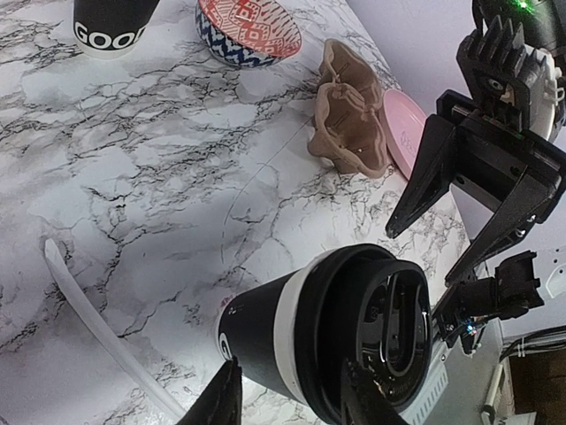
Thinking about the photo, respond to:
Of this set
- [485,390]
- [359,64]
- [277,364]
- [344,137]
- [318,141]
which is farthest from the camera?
[485,390]

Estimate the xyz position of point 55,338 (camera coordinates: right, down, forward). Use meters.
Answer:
(-0.140, 0.072, 0.131)

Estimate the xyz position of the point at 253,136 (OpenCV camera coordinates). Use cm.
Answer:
(-3.3, -7.6, 27.2)

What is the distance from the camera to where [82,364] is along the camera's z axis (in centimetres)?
13.7

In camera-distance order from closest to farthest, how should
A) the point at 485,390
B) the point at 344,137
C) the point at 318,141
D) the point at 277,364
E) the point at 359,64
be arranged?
the point at 277,364
the point at 318,141
the point at 344,137
the point at 359,64
the point at 485,390

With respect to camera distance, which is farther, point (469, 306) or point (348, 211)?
point (469, 306)

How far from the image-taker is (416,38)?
0.56 meters

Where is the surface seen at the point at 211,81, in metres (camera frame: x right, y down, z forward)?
(-0.074, -0.133, 0.262)

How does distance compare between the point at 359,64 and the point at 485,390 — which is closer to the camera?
the point at 359,64

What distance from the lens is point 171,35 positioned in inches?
9.73

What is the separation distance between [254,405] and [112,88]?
0.891 ft

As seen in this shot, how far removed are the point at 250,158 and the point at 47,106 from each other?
0.589 feet

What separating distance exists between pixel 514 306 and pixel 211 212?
1.386 ft

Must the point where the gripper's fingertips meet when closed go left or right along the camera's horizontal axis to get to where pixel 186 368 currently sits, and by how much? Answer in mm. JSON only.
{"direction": "left", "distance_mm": 70}

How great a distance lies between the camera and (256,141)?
0.892ft

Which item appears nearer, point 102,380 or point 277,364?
point 277,364

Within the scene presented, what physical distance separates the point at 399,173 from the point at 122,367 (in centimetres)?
41.1

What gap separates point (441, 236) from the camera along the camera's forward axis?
1.483 feet

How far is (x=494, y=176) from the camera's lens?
0.16 meters

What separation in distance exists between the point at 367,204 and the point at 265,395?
0.24m

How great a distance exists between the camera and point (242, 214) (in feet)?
0.79

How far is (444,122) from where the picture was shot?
0.524 feet

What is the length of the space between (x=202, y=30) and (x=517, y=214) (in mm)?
276

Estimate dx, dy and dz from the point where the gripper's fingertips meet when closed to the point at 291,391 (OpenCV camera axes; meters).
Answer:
(0.000, 0.019, 0.018)

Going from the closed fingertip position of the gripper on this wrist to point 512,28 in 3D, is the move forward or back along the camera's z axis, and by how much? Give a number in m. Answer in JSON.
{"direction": "back", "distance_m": 0.018}

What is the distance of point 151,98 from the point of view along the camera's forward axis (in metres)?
0.22

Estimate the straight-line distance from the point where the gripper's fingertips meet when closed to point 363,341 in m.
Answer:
0.03
